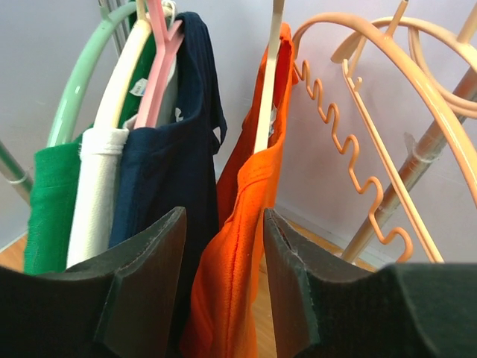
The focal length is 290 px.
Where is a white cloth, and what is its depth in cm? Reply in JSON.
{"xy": [103, 143], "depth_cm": 14.6}
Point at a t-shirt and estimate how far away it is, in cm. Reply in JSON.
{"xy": [244, 195], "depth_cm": 14.2}
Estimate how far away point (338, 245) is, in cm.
62.9
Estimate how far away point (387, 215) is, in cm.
36.8
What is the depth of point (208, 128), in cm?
27.3
